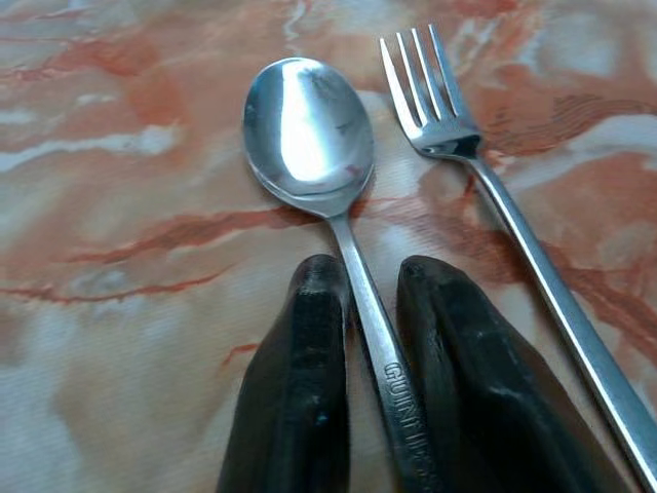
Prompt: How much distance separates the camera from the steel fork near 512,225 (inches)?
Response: 4.4 in

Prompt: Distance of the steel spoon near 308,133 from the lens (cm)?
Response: 13.8 cm

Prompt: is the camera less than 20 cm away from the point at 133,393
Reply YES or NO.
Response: YES

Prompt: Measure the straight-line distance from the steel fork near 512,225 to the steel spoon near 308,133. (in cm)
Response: 6.9 cm

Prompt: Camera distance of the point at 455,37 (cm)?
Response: 17.3 cm

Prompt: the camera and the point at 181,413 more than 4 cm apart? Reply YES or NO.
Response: YES

